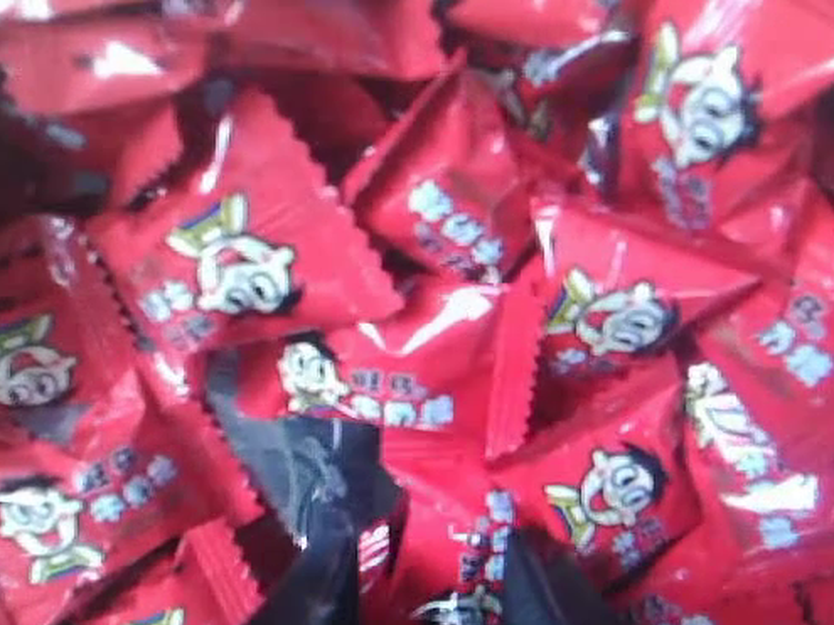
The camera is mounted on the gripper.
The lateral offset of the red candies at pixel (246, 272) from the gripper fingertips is 2 cm to the left.
